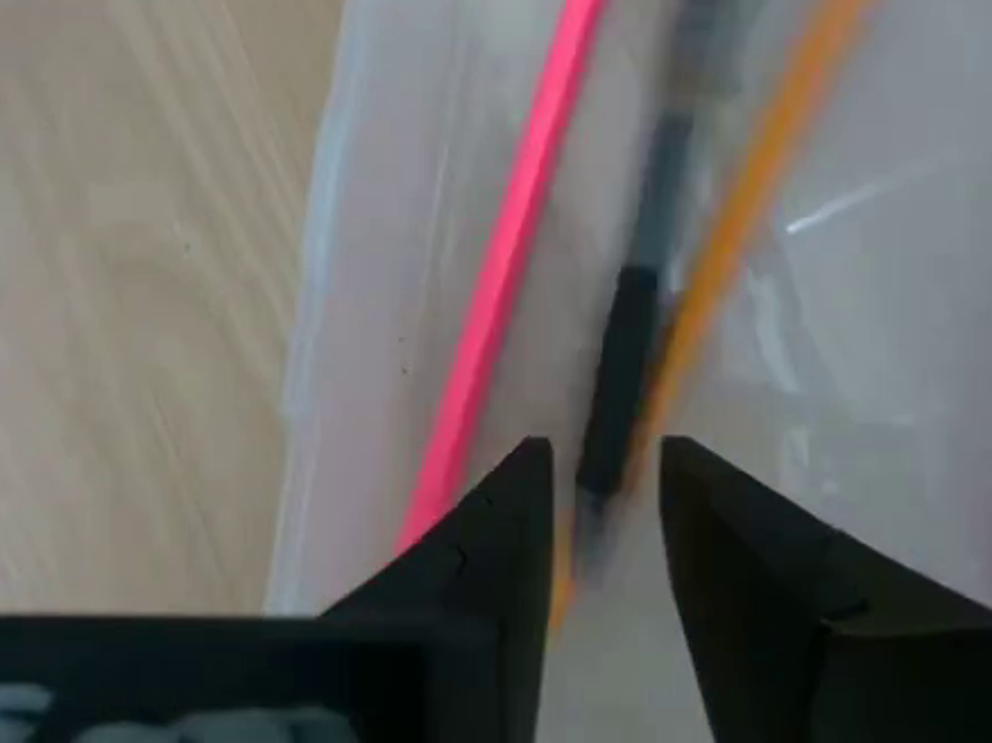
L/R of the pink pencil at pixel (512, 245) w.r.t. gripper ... left
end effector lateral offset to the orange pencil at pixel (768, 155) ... right 0.04 metres
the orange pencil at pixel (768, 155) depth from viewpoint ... 0.14 metres
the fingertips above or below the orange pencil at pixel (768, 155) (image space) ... below
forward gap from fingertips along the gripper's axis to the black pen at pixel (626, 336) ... 0.04 metres
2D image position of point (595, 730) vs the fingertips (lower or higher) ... lower
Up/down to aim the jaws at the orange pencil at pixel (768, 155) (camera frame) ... up
